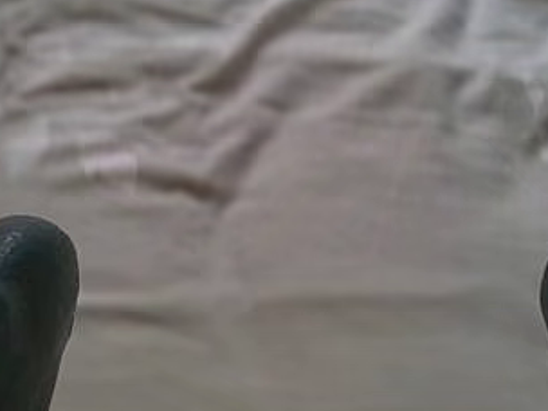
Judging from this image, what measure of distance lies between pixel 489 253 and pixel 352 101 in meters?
0.11

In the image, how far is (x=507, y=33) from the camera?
45.5 centimetres

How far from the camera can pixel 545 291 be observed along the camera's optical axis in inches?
4.14

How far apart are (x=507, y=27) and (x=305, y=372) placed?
0.27 metres

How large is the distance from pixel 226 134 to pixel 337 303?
0.11 meters

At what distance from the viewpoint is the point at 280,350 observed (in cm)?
31.3

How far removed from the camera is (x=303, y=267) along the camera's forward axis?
0.34 metres

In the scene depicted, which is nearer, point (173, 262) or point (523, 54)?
point (173, 262)

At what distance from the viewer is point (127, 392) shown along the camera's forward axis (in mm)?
294

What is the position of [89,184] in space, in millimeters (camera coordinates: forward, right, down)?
(353, -91, -10)

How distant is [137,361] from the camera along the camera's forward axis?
0.30 m

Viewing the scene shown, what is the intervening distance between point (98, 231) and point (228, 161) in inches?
2.99

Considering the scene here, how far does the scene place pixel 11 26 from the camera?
1.345ft

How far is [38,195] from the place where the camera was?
1.133 feet

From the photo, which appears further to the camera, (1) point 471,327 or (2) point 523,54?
(2) point 523,54

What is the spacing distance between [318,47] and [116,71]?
0.384ft

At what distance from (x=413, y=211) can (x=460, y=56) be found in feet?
0.40

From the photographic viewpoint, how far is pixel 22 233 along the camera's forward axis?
9.4cm

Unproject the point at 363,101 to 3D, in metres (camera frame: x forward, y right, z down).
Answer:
(0.405, 0.049, -0.057)

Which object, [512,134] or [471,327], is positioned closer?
[471,327]

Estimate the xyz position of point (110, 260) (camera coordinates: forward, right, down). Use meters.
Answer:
(0.329, -0.075, 0.025)
